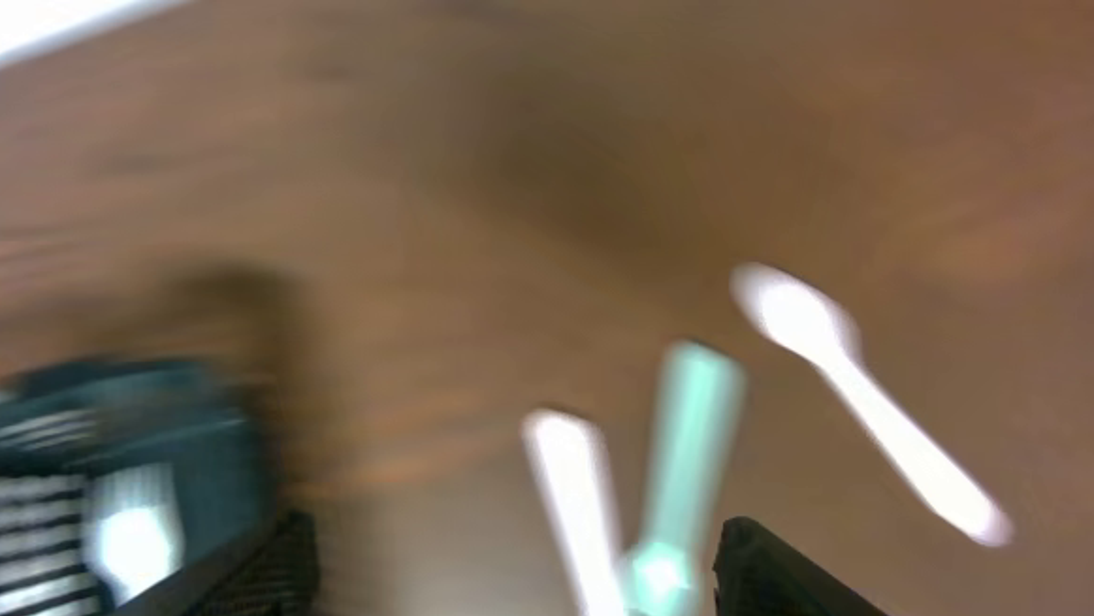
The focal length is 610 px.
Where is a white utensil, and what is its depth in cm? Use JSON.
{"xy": [795, 317], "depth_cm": 32.5}
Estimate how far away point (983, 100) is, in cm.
33.8
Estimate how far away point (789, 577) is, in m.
0.074
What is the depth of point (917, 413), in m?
0.312
